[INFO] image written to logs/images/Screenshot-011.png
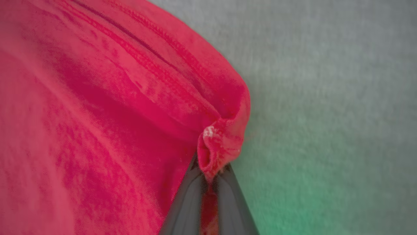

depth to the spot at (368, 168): 9.0 centimeters
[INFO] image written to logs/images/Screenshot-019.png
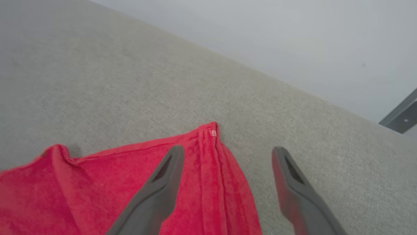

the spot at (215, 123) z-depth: 26.4 centimeters
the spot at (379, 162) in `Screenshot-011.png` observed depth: 9.0 centimeters
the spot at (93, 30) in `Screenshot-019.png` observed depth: 38.7 centimeters
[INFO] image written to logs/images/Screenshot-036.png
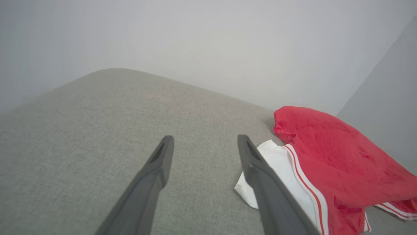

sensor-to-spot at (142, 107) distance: 31.3 centimeters
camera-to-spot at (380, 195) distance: 21.0 centimeters
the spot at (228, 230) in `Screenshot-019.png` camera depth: 20.2 centimeters
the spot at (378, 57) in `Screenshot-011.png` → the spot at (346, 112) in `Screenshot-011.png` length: 3.9 centimeters
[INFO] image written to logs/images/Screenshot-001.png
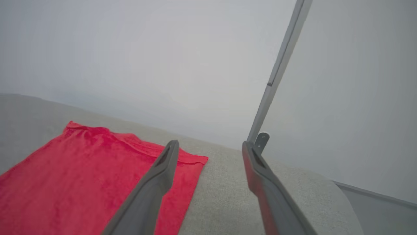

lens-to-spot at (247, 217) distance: 26.6 centimeters
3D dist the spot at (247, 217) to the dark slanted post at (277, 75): 34.6 centimeters
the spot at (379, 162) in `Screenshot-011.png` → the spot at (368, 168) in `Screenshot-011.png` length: 0.8 centimeters
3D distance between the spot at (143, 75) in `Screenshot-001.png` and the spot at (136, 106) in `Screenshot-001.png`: 13.9 centimeters
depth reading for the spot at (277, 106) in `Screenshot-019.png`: 29.7 centimeters
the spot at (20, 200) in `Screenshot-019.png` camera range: 22.3 centimeters
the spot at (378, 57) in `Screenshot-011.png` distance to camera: 9.2 centimeters
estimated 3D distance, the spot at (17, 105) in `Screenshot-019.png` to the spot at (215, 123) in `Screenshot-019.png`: 25.7 centimeters
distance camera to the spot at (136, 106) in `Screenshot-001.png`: 59.6 centimeters
